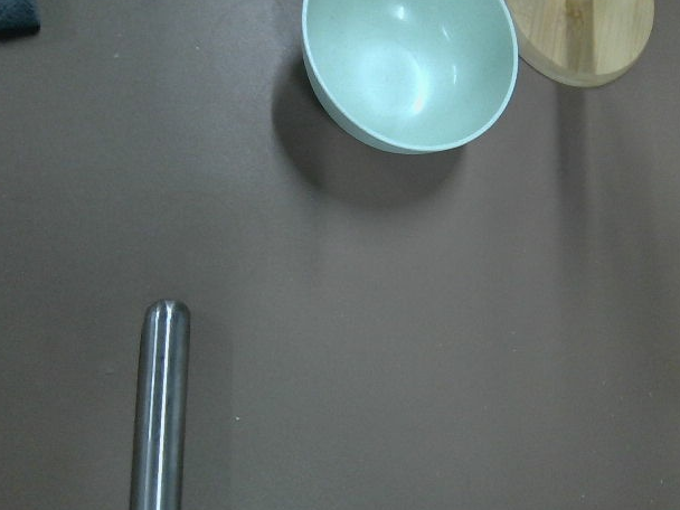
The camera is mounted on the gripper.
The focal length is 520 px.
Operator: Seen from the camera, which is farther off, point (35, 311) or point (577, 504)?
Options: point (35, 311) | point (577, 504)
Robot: point (577, 504)
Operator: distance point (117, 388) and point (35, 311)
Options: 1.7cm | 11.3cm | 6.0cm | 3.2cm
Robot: 6.0cm
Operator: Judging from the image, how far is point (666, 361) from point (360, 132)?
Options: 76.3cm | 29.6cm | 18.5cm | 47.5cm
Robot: 29.6cm
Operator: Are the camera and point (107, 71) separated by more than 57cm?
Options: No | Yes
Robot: No
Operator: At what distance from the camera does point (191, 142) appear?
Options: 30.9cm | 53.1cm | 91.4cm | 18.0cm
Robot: 30.9cm
